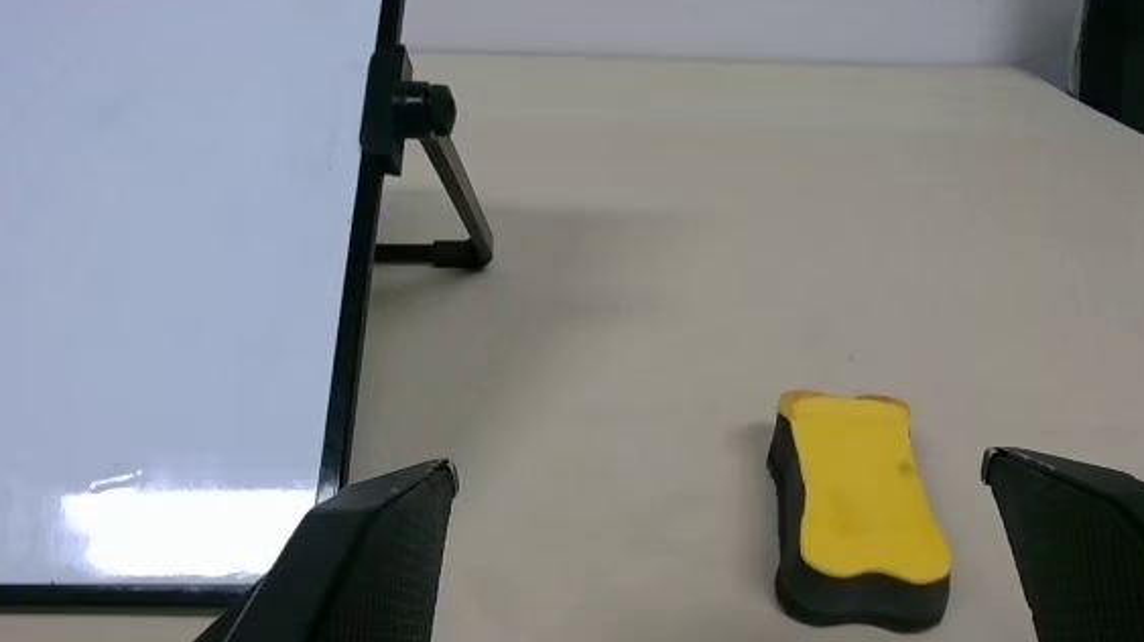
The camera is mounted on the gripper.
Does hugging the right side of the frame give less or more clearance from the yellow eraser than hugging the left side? less
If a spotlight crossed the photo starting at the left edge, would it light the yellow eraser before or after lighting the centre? after
